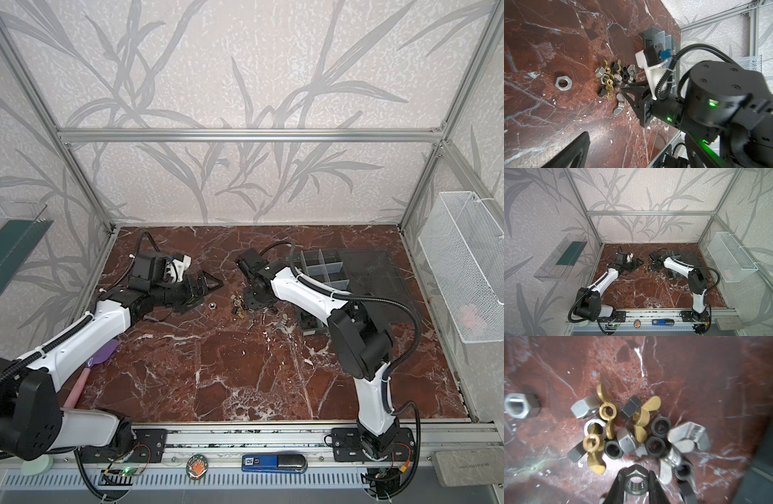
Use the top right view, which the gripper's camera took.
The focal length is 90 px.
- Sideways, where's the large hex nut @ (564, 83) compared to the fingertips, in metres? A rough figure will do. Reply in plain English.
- The left/right gap between the gripper fingers and the large hex nut @ (564, 83) measures 0.14 m to the left.
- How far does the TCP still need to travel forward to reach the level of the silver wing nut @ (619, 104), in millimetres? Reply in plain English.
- For the fingertips to be even with the silver wing nut @ (619, 104), the arm must advance 148 mm.
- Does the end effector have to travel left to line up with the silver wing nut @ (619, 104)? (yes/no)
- Yes
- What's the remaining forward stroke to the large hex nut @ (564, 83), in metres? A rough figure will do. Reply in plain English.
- For the fingertips to be even with the large hex nut @ (564, 83), the arm must advance 0.10 m.
